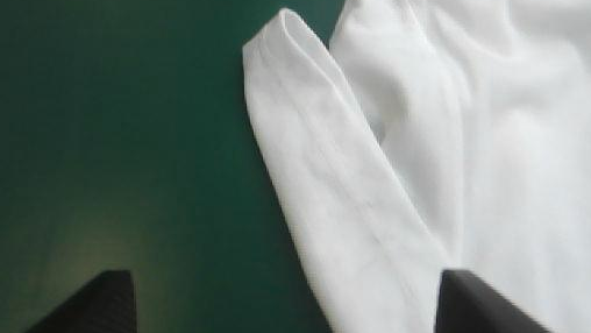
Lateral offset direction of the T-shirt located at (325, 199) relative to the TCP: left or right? right
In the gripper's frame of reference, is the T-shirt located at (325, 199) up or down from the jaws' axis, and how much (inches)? 1.4in down
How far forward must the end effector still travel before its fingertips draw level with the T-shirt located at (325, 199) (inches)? 5.3in
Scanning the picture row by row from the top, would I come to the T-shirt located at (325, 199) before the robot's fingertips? yes
